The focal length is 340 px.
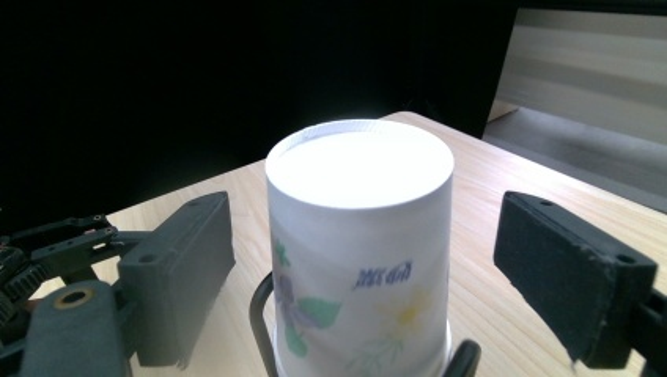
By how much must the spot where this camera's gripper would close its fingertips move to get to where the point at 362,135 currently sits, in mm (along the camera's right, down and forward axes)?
(1, -24, 0)

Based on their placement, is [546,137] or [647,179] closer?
[647,179]

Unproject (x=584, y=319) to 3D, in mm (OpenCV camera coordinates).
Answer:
(52, 27, 70)

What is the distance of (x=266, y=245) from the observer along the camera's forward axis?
0.355 metres

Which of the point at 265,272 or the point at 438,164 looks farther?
the point at 265,272

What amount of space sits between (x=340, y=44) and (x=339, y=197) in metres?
1.200

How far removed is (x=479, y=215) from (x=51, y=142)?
957 millimetres

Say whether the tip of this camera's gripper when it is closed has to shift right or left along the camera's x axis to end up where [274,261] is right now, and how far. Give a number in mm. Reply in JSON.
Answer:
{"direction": "left", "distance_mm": 27}

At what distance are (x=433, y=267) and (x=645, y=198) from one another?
173.6 cm

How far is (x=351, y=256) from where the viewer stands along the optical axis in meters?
0.083

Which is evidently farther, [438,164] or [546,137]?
[546,137]

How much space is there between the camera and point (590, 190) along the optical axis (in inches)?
15.00

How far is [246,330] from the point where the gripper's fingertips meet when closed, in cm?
21.1

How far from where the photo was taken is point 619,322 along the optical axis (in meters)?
0.066

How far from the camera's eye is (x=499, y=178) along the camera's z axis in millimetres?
414

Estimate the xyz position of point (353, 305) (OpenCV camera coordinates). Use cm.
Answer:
(0.5, 3.1, 9.1)

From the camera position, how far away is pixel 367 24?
47.23 inches

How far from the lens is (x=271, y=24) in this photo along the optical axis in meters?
1.012

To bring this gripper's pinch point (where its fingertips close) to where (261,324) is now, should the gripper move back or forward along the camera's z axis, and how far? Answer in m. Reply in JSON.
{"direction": "forward", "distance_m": 0.040}

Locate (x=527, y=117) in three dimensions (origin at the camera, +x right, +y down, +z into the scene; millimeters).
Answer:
(1133, -412, 1978)

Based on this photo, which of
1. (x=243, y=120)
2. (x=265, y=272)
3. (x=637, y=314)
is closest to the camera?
(x=637, y=314)

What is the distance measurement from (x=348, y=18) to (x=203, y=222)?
121.8 cm

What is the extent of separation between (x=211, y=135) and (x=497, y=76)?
1.043 metres

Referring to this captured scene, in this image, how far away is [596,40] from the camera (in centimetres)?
121.0

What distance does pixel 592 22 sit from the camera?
120.2 cm

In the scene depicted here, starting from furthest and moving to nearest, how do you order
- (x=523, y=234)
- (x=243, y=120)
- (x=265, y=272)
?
(x=243, y=120)
(x=265, y=272)
(x=523, y=234)

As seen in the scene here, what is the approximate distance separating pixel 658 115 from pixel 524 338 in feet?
4.499
